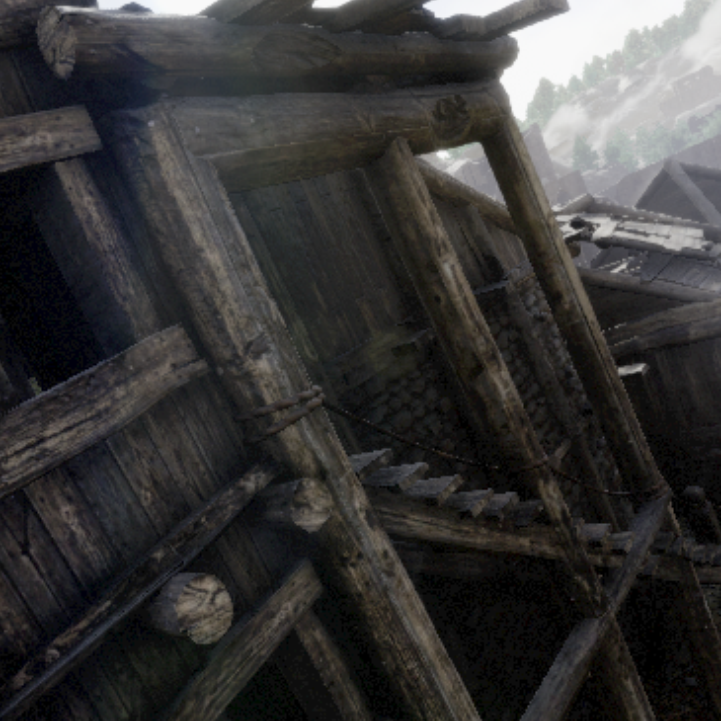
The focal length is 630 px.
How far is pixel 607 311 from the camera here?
1576 centimetres

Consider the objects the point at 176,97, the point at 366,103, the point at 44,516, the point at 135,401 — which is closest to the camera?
the point at 44,516

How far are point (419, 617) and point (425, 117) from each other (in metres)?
4.09

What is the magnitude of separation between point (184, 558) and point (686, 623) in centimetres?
727

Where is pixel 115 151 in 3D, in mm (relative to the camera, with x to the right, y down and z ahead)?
(-1377, -1148, 3675)

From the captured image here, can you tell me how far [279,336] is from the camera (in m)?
3.88

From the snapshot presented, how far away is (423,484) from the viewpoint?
4.90 meters

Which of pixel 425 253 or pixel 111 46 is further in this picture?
pixel 425 253

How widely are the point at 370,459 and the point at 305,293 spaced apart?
11.4 feet

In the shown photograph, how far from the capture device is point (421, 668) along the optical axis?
396 cm

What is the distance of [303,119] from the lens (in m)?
4.49

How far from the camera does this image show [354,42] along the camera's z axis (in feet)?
16.1

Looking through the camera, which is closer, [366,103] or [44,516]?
[44,516]

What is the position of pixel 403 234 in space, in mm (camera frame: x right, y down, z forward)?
(358, -1025, 5474)

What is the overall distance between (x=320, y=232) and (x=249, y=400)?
4.39m

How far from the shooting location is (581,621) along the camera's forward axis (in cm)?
583

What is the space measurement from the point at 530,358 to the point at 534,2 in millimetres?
5904

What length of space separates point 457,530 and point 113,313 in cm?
292

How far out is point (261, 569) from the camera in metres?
3.64

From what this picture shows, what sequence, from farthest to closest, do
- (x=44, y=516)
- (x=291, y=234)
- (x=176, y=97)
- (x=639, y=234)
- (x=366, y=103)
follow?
(x=639, y=234) > (x=291, y=234) > (x=366, y=103) > (x=176, y=97) > (x=44, y=516)

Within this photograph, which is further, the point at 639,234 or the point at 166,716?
the point at 639,234

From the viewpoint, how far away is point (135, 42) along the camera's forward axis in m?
3.45

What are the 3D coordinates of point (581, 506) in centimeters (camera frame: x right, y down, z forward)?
(381, 257, 1078)
